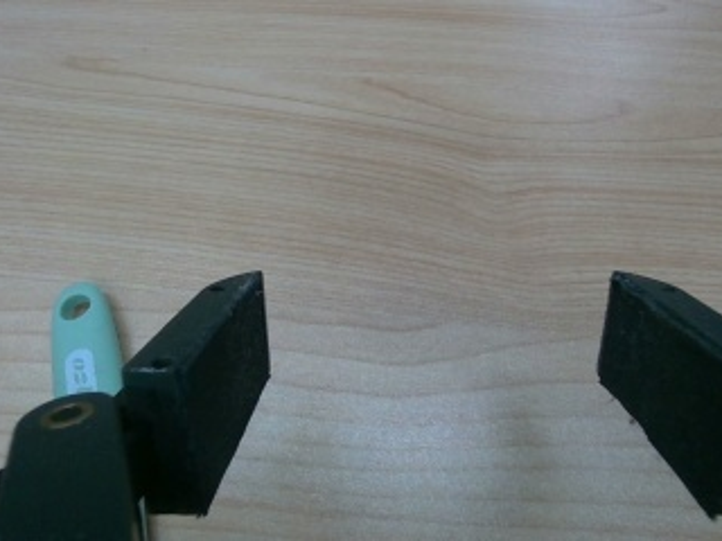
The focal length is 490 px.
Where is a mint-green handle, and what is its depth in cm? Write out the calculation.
Position in the image: (86, 355)
Endpoints: (53, 339), (116, 339)
Size in pixels = 116 − 53 = 63 px
Real size ≈ 1.6 cm
Distance from the camera = focal length × real size ÷ size in pixels = 490 × 1.6 ÷ 63 = 12.4 cm
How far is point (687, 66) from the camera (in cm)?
19.1
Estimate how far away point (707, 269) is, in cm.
14.8
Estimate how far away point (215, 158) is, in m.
0.17
